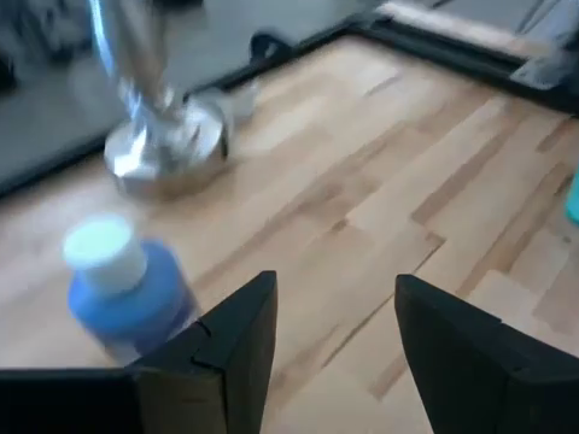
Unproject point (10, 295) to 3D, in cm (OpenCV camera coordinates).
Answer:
(-23.9, 6.8, 33.8)

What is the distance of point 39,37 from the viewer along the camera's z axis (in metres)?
2.533

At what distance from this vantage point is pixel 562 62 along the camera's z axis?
1.600ft

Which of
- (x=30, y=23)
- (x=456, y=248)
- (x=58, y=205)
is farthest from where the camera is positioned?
(x=30, y=23)

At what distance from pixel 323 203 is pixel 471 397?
330 millimetres

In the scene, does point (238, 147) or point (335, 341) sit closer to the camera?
point (335, 341)

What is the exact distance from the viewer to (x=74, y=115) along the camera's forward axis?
209.4 cm

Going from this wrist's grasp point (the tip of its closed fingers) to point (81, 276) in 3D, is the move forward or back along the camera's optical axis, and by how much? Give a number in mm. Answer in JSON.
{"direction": "forward", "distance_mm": 48}

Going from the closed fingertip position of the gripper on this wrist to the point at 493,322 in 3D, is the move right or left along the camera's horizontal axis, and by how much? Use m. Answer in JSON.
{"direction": "right", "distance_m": 0.026}

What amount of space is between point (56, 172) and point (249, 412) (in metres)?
0.454

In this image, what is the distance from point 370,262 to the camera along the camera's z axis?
1.117 ft

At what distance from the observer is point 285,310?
12.36 inches

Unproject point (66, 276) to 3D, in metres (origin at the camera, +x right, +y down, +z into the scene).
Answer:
(-0.196, 0.053, 0.349)

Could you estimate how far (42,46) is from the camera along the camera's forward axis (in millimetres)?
2535

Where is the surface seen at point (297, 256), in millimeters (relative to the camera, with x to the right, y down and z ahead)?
(7, 35, 350)

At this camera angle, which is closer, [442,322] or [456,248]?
[442,322]

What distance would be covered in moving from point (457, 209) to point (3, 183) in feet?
1.544

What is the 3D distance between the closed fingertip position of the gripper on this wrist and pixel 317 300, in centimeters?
21.5

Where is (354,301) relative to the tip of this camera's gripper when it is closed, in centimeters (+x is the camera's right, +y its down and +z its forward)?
(3.9, 4.9, 20.6)

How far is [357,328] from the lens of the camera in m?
0.299

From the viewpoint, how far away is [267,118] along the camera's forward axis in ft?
1.644

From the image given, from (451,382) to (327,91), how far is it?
0.510m

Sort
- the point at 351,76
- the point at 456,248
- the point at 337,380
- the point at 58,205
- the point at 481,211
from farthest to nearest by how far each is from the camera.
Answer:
the point at 351,76, the point at 58,205, the point at 481,211, the point at 456,248, the point at 337,380

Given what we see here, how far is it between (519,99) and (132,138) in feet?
1.573

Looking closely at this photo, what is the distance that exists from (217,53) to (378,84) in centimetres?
219.6

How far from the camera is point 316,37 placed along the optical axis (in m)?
0.624

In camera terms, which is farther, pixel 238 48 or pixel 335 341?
pixel 238 48
